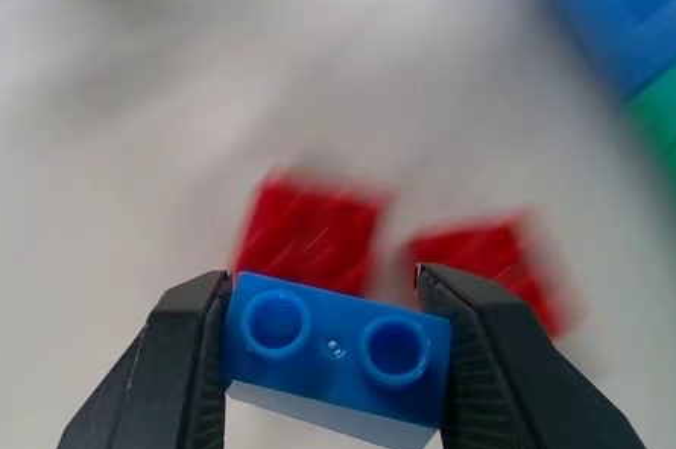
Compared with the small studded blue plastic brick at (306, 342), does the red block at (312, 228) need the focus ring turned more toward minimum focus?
no

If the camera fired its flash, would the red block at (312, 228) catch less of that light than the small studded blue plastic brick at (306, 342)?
yes

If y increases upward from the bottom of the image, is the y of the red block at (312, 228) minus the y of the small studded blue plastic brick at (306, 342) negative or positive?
positive

